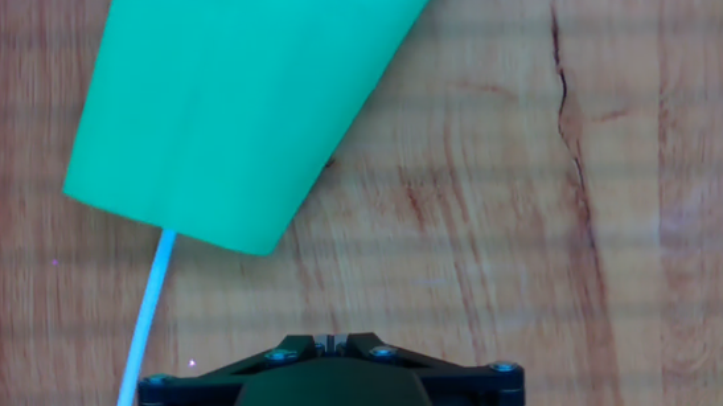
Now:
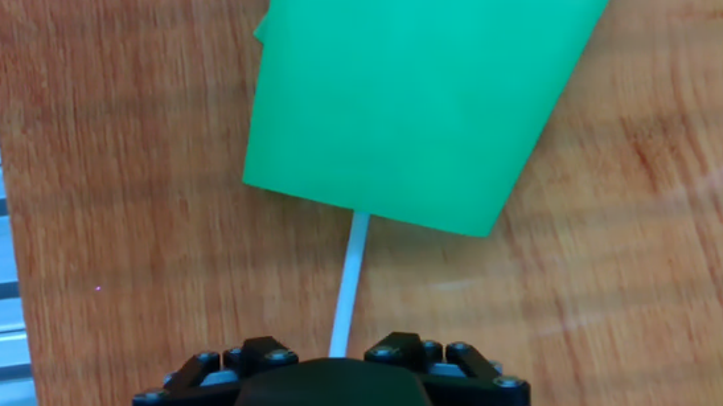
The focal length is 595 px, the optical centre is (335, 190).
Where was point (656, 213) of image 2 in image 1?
[421, 249]
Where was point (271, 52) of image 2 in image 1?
[96, 83]
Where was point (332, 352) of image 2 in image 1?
[134, 339]
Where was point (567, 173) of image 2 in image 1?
[350, 208]
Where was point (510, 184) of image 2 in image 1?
[290, 213]
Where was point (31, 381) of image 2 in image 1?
out of view
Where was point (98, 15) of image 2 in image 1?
out of view
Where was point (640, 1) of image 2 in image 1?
[423, 71]
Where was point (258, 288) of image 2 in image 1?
[79, 280]
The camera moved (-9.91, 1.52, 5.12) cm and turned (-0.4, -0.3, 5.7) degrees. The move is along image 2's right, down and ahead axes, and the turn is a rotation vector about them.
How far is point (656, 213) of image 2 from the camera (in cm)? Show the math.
Same point in image 1: (421, 249)
Lens distortion: small
Without the rotation = (421, 249) rotated by (0.4, 0.3, -5.7) degrees = (429, 236)
Shift in x = 429 − 656 = -227 px
Pixels from centre = 429 − 335 = 94 px
Depth = (focal length × move right − pixels from centre × move ahead) / shift = (595 × (-9.91) − 94 × 5.12) / (-227) = (-5896.45 − 481.28) / (-227) = -6377.73 / (-227) = 28.1 cm
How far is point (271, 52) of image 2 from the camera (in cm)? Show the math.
Same point in image 1: (96, 83)
Lens distortion: small
Without the rotation = (96, 83) rotated by (0.4, 0.3, -5.7) degrees = (90, 103)
Shift in x = 90 − 271 = -181 px
Pixels from centre = 90 − 335 = -245 px
Depth = (focal length × move right − pixels from centre × move ahead) / shift = (595 × (-9.91) − (-245) × 5.12) / (-181) = (-5896.45 − (-1254.4)) / (-181) = -4642.05 / (-181) = 25.6 cm
